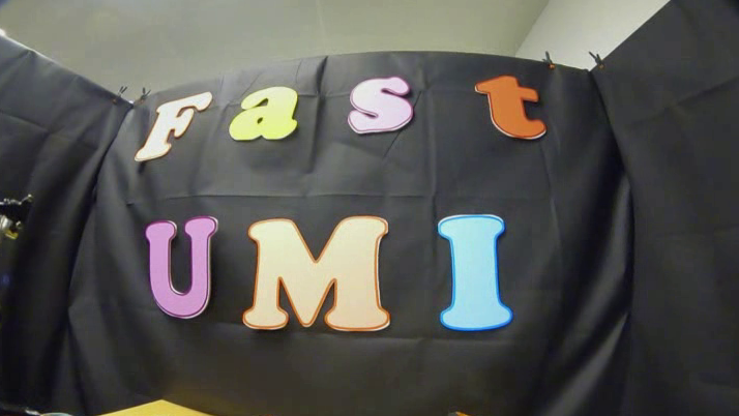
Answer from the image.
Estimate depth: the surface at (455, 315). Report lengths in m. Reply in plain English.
The surface at (455, 315) sits 0.729 metres from the camera.
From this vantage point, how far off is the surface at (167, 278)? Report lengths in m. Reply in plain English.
In this image, the depth of the surface at (167, 278) is roughly 0.819 metres.
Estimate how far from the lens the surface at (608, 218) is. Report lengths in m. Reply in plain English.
As far as I can tell, the surface at (608, 218) is 0.765 metres from the camera.
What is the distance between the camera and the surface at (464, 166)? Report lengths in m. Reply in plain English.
The surface at (464, 166) sits 0.874 metres from the camera.
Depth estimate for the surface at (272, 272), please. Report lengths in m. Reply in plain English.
The camera is separated from the surface at (272, 272) by 0.813 metres.
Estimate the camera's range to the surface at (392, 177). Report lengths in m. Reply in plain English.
The distance from the camera to the surface at (392, 177) is 0.887 metres.
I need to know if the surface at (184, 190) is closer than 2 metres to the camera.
Yes
